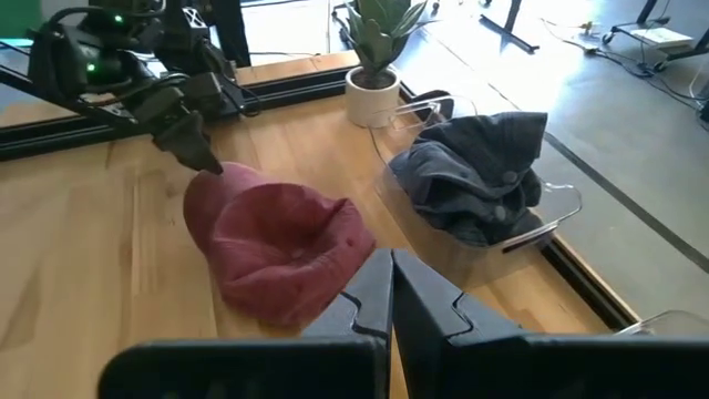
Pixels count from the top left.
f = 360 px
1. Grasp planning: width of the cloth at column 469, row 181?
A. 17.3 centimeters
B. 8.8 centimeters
A.
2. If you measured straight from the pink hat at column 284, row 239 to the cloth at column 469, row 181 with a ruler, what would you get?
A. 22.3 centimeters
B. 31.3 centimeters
A.
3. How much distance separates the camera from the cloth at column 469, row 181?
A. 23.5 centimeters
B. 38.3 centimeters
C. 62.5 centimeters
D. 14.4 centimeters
B.
